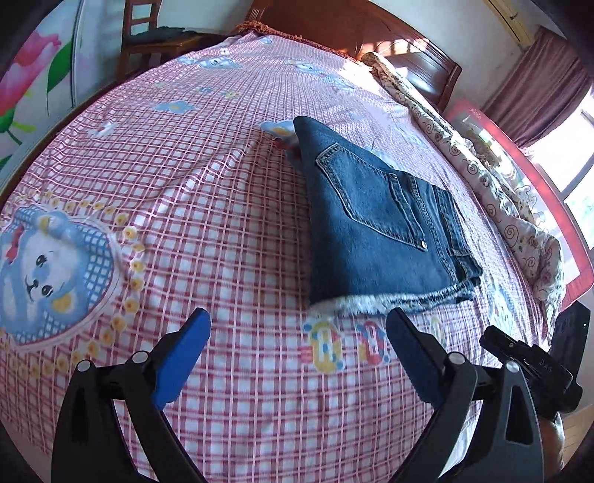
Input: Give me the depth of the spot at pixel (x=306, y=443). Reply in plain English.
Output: Close to 0.112m.
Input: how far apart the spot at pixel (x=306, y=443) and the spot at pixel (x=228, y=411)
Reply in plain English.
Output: Estimated: 0.058m.
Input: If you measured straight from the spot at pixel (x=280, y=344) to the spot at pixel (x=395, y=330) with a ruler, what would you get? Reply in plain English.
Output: Close to 0.079m.
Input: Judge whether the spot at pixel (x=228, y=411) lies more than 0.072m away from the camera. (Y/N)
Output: Y
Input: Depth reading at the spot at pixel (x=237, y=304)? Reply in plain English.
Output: Depth: 0.149m.
